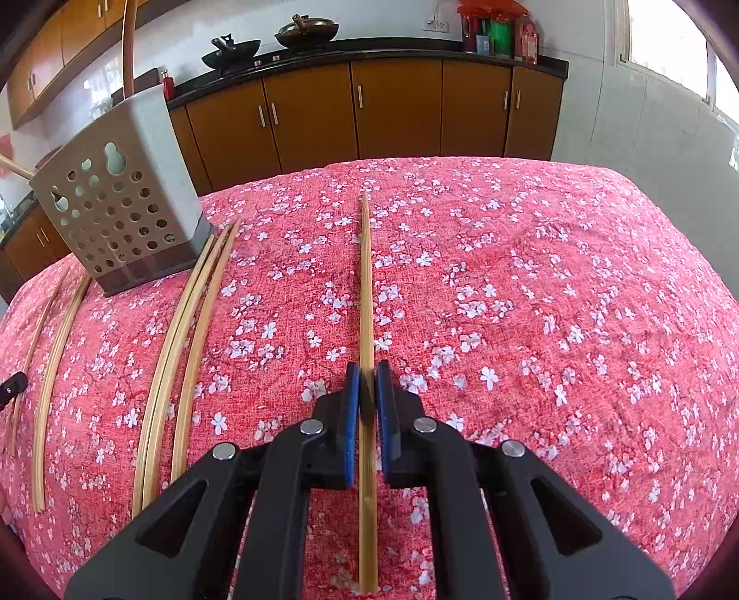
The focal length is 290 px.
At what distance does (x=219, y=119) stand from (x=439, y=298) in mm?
1329

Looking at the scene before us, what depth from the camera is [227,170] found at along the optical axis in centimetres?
115.0

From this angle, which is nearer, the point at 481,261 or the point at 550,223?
the point at 481,261

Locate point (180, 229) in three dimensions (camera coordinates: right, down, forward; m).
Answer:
(-0.138, -0.052, 0.172)

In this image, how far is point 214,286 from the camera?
17.2cm

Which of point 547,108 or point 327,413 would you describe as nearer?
point 327,413

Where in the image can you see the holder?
(116, 199)

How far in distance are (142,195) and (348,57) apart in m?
1.182

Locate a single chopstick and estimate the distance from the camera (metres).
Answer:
(366,286), 0.160 metres

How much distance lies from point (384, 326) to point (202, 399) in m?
0.104

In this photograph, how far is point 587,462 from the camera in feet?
0.278

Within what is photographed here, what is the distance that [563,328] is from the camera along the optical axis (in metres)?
0.135

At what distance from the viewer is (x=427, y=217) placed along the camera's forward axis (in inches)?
8.30

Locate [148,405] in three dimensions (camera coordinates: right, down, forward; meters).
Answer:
(-0.122, 0.058, 0.114)

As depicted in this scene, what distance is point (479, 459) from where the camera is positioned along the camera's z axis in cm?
6.5

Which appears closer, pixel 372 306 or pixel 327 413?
pixel 327 413

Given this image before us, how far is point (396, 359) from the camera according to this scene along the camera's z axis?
0.133 meters

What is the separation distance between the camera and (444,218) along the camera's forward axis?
209 millimetres

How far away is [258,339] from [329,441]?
0.091 m
